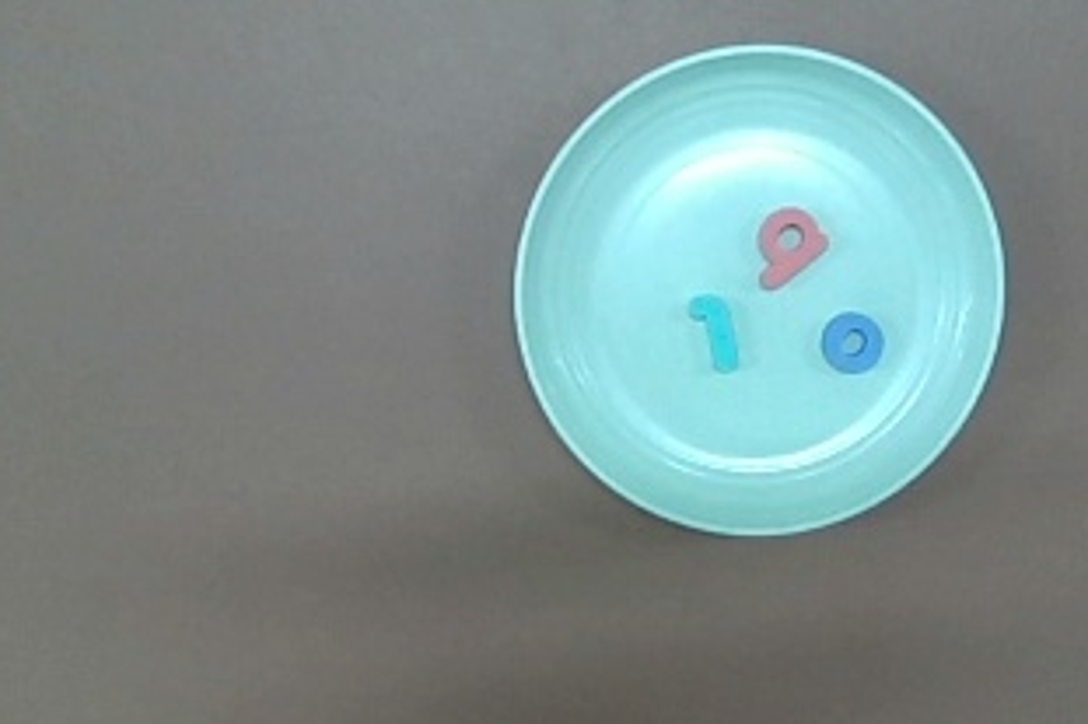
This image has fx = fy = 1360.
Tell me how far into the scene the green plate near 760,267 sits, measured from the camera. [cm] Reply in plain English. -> The depth is 56.4 centimeters.
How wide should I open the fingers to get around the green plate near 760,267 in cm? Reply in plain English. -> It measures about 19.6 centimeters.
